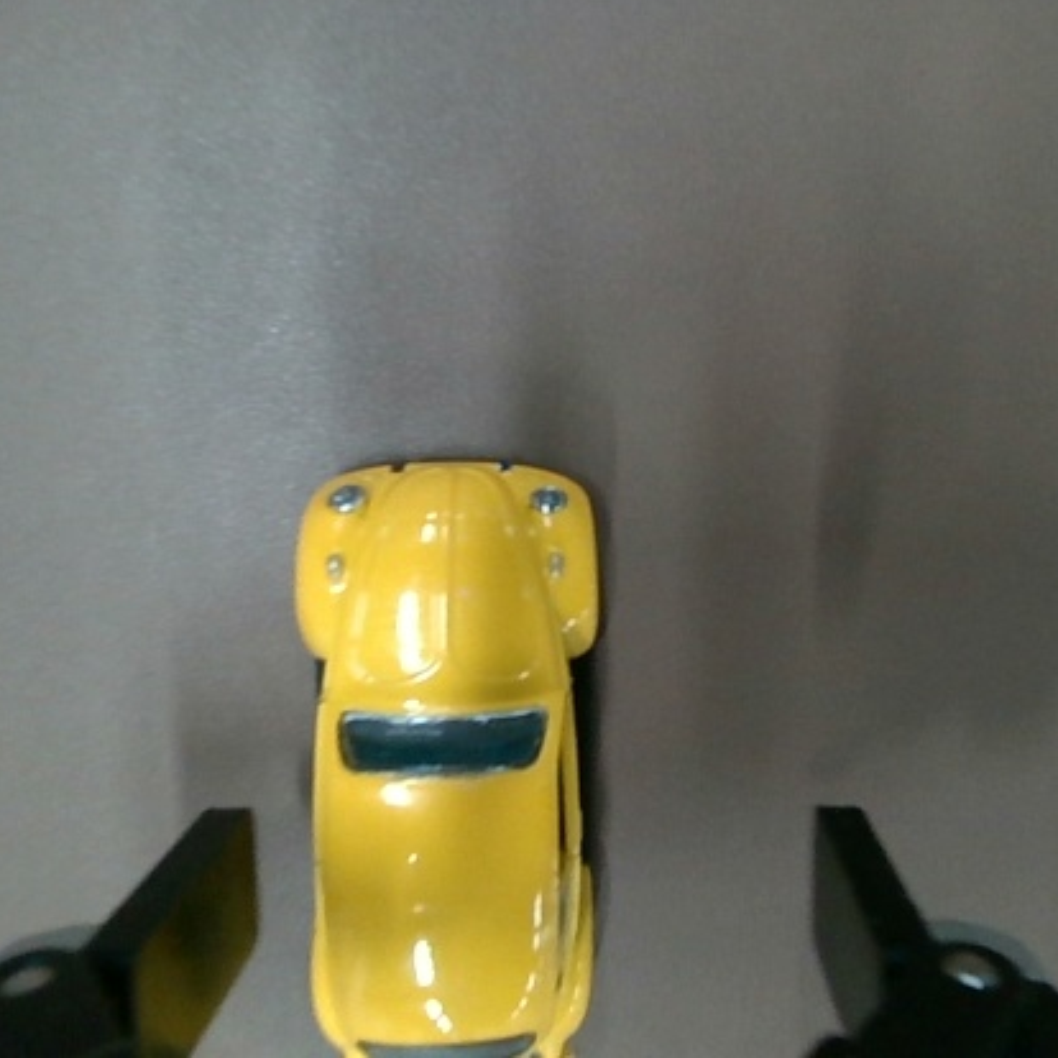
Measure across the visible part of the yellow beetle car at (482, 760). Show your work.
Real size ≈ 3.9 cm
Opposite edges: (315, 760), (576, 760)
Size in pixels = 576 - 315 = 261 px
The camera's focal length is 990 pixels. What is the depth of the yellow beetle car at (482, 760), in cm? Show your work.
Depth = focal length * real size / size in pixels = 990 * 3.9 / 261 = 14.8 cm
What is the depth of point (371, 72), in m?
0.163
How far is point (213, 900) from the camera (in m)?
0.137
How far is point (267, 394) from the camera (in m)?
0.167
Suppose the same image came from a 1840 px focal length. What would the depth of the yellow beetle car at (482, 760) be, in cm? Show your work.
Depth = focal length * real size / size in pixels = 1840 * 3.9 / 261 = 27.5 cm
